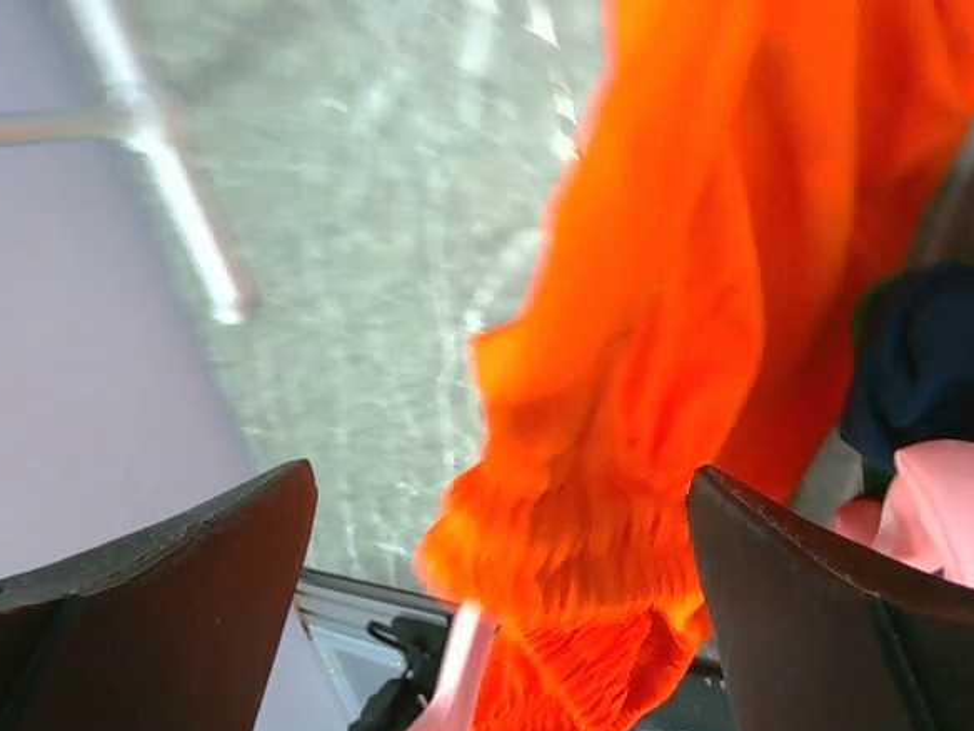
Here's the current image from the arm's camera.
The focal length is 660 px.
To bring the tool in line with the fabric at <949, 334>, nudge it right.
Along the tool axis, the fabric at <949, 334> sits beyond the tool tip by 7.0 centimeters.
